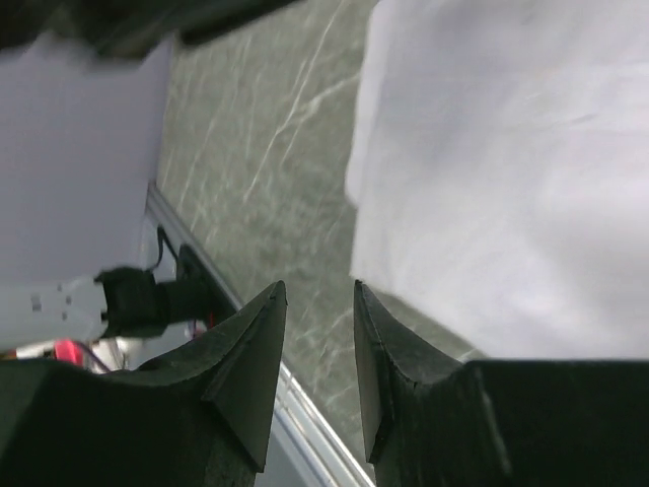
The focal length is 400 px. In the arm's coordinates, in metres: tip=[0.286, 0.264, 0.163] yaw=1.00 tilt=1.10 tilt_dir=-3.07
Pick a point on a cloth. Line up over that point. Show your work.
Cloth: at (499, 169)
Going straight down, the gripper lands at: (484, 263)
Offset right in the picture ≈ 0.008 m
Offset up in the picture ≈ 0.052 m
Picture right, in the arm's axes = (cos(yaw), sin(yaw)) = (cos(1.00), sin(1.00)) = (0.540, 0.841)
Picture up, in the arm's axes = (-sin(yaw), cos(yaw)) = (-0.841, 0.540)
Move = offset right × picture right + offset up × picture up = 0.008 × (0.540, 0.841) + 0.052 × (-0.841, 0.540) = (-0.039, 0.035) m
Target = tip + move = (0.286, 0.264) + (-0.039, 0.035) = (0.247, 0.299) m
Distance to move = √((-0.039)² + 0.035²) = 0.052 m
Lined up already (within 0.02 m)? 0.052 ≥ 0.02, so no
